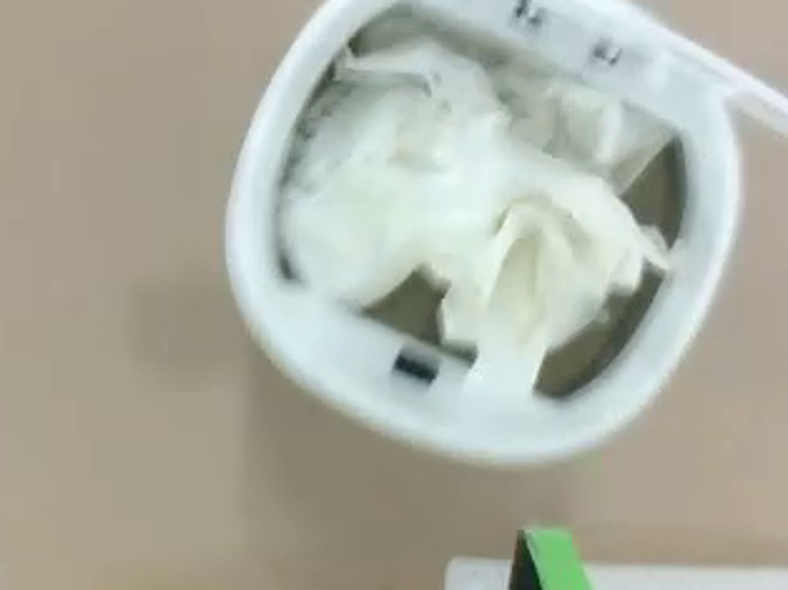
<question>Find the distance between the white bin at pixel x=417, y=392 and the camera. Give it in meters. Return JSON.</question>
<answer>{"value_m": 0.246}</answer>
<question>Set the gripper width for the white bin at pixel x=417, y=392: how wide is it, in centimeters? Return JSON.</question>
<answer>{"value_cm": 13.3}</answer>
